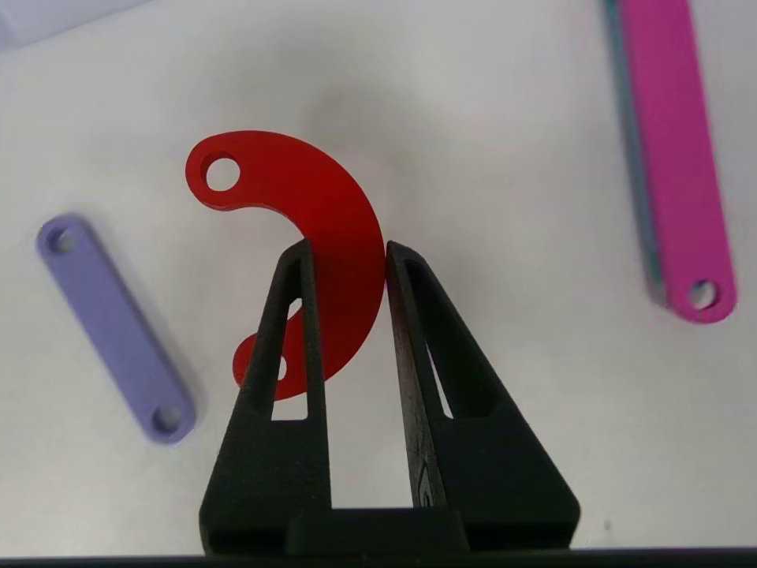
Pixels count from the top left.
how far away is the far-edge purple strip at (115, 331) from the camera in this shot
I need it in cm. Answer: 17.7 centimeters
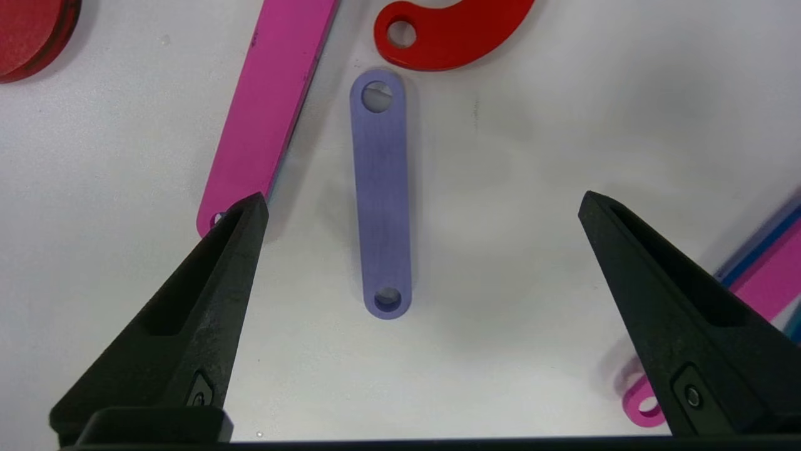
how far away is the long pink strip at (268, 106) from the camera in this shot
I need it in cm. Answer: 12.9 centimeters
